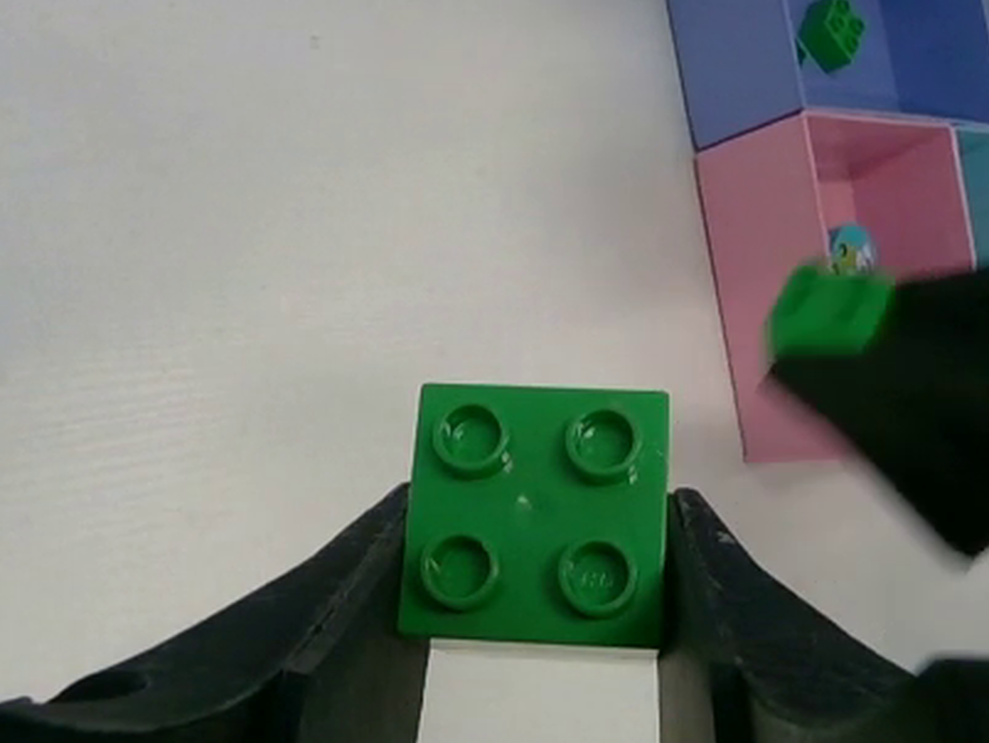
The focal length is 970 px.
Horizontal direction for moving the joined containers located at column 827, row 126 to the plain green brick located at column 537, row 508? (left/right) Answer: Left.
When the joined containers located at column 827, row 126 is moved over to the plain green brick located at column 537, row 508, does it end up farther from the camera or closer to it? Answer: Closer.
The plain green brick located at column 537, row 508 stays put while the loose brick located at column 832, row 33 is moved to it. Is that move closer to the camera or farther from the camera? Answer: Closer.
left or right: which way does the plain green brick located at column 537, row 508 go to reach the loose brick located at column 832, row 33? Answer: Right.
Using the plain green brick located at column 537, row 508 as the anchor, which vertical direction in the image is the joined containers located at column 827, row 126? Answer up or down. Answer: Up.
Check this for me: is the loose brick located at column 832, row 33 wider than 0.05 metres? Answer: No.
On screen, must the loose brick located at column 832, row 33 move down or up to reach the plain green brick located at column 537, row 508? Answer: Down.
